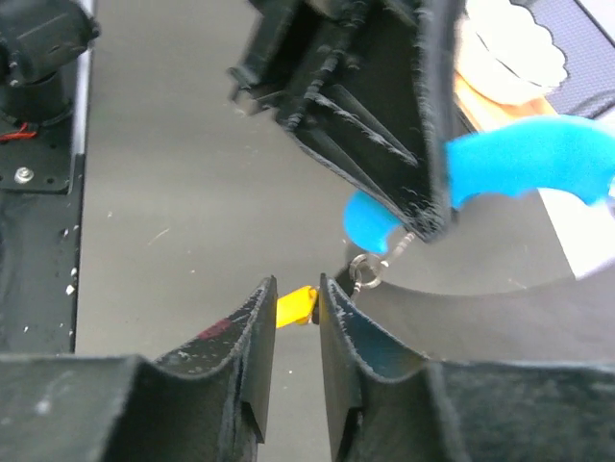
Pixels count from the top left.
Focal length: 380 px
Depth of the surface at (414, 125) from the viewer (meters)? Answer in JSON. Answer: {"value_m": 0.140}
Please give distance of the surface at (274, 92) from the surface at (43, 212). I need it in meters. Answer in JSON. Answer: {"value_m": 0.313}
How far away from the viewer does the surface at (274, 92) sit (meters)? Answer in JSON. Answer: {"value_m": 0.145}
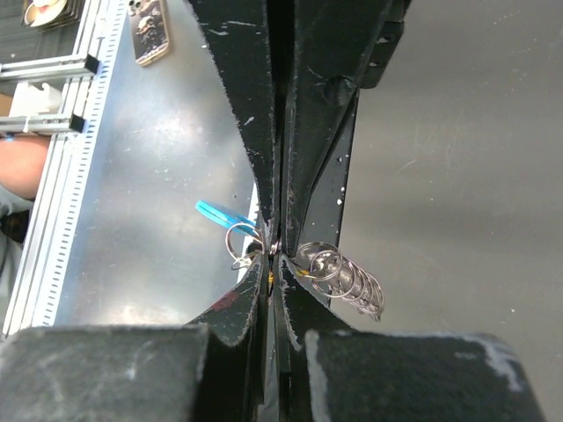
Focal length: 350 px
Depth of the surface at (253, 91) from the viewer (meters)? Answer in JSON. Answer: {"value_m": 0.098}
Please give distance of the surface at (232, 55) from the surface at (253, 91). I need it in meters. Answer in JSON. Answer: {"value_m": 0.012}
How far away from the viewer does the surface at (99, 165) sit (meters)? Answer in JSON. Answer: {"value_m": 0.609}
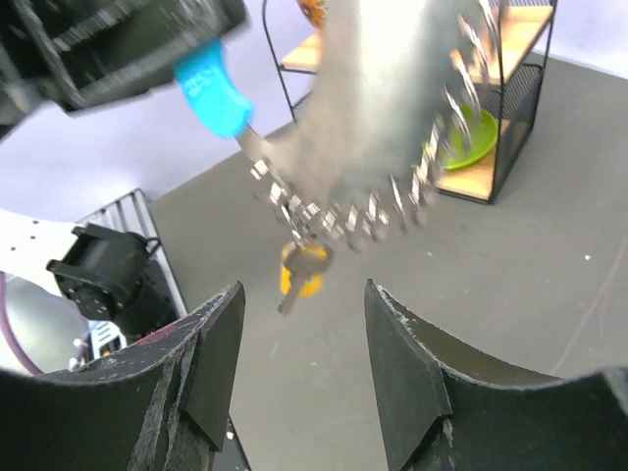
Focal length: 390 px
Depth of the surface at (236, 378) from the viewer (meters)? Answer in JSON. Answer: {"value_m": 0.420}
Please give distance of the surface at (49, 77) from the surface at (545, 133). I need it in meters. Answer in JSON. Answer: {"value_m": 0.575}
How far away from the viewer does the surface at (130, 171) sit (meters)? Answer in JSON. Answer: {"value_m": 0.691}
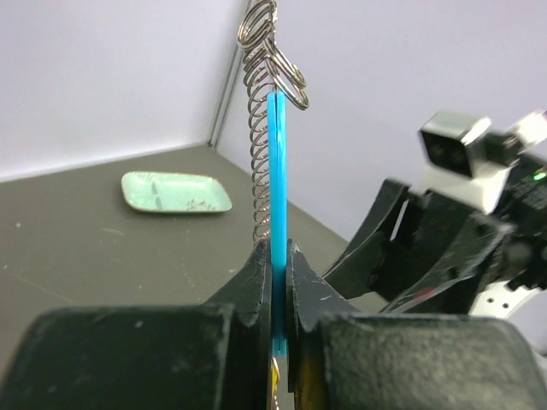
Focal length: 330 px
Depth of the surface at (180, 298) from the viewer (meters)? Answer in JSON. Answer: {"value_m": 0.520}
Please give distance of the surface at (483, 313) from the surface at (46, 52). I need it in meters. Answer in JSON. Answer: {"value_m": 0.802}
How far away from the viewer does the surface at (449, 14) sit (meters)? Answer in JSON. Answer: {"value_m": 0.641}
